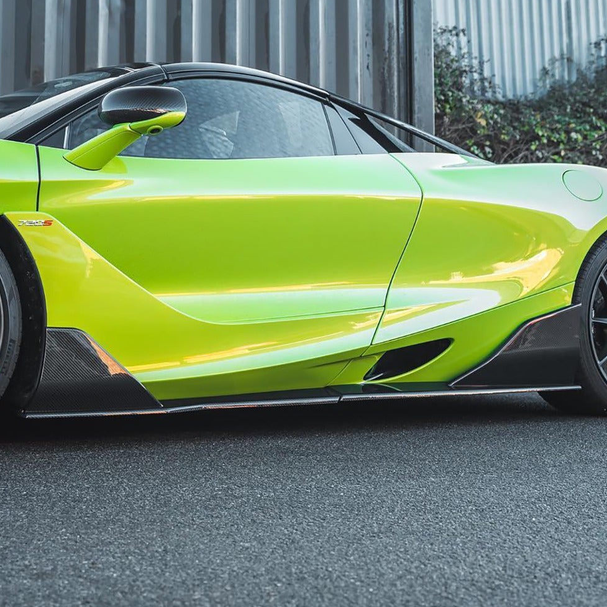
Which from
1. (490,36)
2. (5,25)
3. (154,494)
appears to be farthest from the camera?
(490,36)

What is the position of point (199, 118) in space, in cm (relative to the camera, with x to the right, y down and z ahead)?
(-36, -63, 371)

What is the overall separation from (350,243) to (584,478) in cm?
113

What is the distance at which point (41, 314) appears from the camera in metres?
3.17

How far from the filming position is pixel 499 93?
1389 centimetres

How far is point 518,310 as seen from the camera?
4102 mm

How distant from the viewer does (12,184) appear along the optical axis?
3.18 metres

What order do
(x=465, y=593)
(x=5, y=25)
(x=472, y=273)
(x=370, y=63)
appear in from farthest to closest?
(x=370, y=63) > (x=5, y=25) > (x=472, y=273) > (x=465, y=593)

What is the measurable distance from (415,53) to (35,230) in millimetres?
3221

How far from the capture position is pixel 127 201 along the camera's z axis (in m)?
3.33

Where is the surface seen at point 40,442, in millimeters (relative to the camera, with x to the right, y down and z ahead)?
(-841, 442, 3472)

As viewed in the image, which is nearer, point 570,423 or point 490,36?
point 570,423

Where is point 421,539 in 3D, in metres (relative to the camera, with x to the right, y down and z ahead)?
(0.24, 0.49, 2.31)

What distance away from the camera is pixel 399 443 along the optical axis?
3.61m

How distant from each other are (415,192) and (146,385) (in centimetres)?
126

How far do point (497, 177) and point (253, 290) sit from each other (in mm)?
1224

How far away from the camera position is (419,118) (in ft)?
19.0

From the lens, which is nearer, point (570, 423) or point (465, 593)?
point (465, 593)

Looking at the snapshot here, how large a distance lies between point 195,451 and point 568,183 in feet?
6.35

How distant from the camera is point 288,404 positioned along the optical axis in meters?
3.67

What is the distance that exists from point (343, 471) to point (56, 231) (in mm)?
1091

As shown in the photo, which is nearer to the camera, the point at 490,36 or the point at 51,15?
the point at 51,15

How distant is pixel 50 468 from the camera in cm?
301
